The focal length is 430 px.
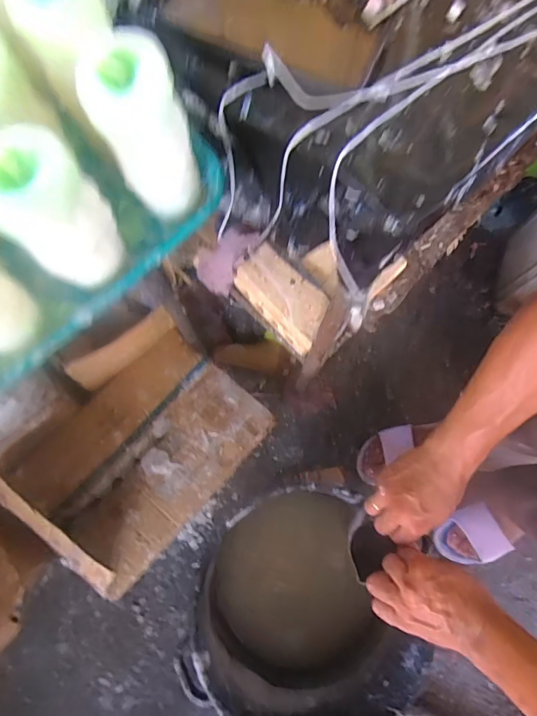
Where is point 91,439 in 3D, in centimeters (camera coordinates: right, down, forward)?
(-35.3, 16.4, 86.8)

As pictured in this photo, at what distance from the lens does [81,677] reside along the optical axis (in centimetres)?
86.9

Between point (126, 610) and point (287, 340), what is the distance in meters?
0.666

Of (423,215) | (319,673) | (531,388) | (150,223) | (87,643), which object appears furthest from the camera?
(87,643)

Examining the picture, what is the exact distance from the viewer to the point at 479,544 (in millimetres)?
927

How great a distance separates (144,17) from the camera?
1.096ft

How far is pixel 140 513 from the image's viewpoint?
0.849 metres

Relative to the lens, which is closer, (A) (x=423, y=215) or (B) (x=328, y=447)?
(A) (x=423, y=215)

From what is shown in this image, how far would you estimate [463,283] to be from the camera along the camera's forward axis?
114.2 cm

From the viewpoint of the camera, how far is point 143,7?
33.1 cm

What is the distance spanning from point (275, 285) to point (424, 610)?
0.467 meters

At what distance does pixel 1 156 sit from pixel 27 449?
793 millimetres

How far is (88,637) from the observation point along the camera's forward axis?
884mm

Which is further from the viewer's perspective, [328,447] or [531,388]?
[328,447]

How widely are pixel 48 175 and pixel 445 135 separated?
263 mm

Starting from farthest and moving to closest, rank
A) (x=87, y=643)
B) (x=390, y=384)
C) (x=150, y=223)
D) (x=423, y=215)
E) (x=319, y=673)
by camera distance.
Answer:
(x=390, y=384)
(x=87, y=643)
(x=319, y=673)
(x=150, y=223)
(x=423, y=215)

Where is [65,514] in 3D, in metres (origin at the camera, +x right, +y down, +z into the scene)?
(-0.378, 0.292, 0.811)

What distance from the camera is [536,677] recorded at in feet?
1.194

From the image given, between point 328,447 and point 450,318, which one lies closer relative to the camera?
point 328,447

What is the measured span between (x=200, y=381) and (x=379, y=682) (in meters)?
0.596

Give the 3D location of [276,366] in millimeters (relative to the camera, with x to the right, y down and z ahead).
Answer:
(20, 20, 1045)

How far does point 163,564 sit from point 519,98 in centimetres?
97.6

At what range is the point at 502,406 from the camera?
1.401ft
